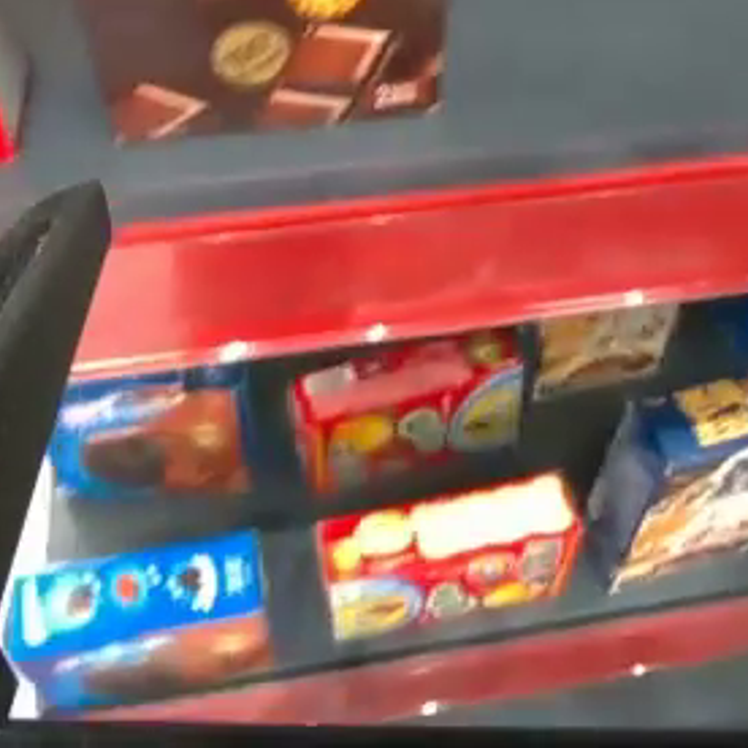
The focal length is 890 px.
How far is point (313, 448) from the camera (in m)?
0.558
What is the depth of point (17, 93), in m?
0.246
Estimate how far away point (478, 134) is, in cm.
24.7
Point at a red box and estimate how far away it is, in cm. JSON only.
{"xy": [464, 554], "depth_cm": 50.4}
